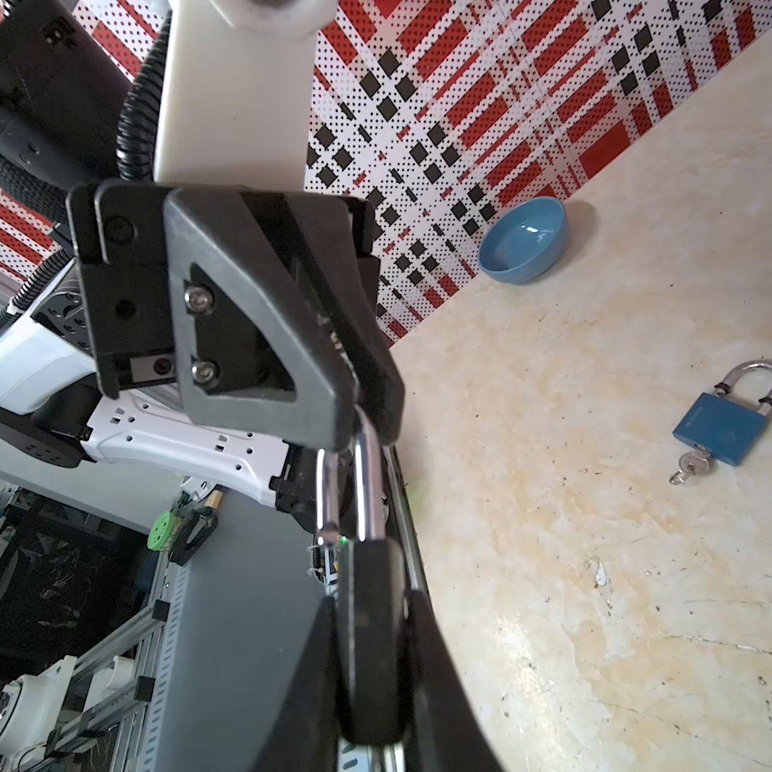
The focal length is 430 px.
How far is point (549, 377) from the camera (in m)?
0.465
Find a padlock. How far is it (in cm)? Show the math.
Position in the image: (722, 427)
Edge pixels: (703, 452), (770, 360)
Span in the image = √((770 - 703)² + (452 - 360)²) = 114 px
Physical span ≈ 8.9 cm
Distance = focal length · physical span / span in the image = 430 · 8.9 / 114 = 33.6 cm
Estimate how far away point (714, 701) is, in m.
0.265
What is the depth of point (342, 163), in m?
0.586
